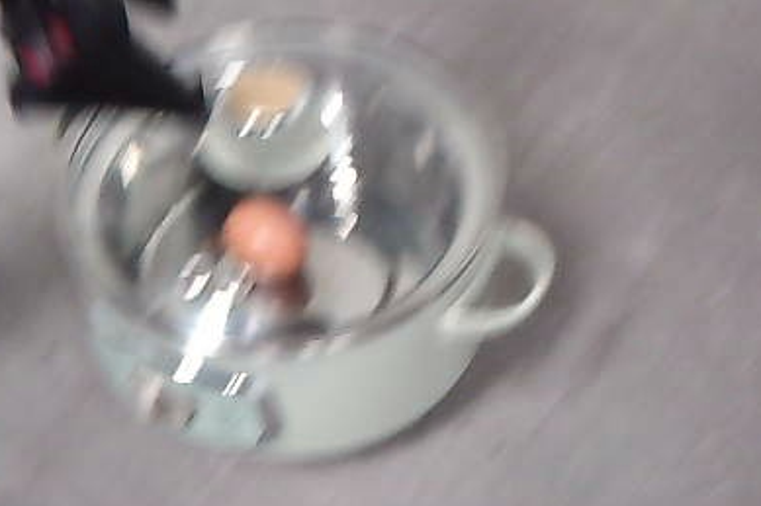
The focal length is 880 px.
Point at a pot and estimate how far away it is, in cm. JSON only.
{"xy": [384, 161], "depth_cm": 54.6}
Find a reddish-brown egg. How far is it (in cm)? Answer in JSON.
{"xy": [263, 233], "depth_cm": 52.1}
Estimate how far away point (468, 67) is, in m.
0.69
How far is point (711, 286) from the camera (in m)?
0.57
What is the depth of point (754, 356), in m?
0.54
